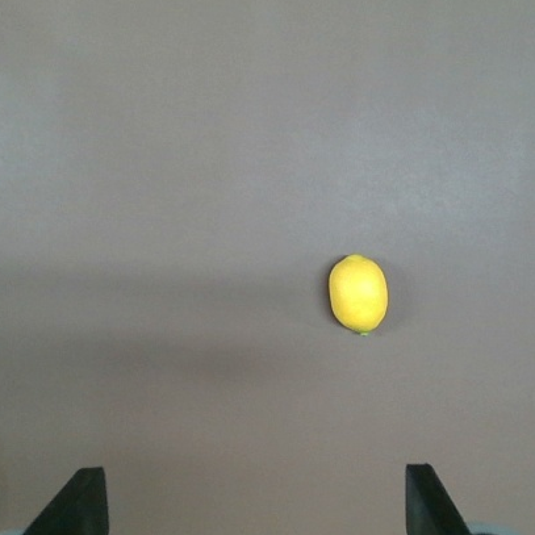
- the lemon located at column 356, row 279 lateral displacement from the jaws: right by 9 centimetres
- the lemon located at column 356, row 279 vertical displacement from gripper boresight, wrist camera: up by 2 centimetres
- approach-axis distance from the fingertips to the lemon located at column 356, row 279: 39 centimetres
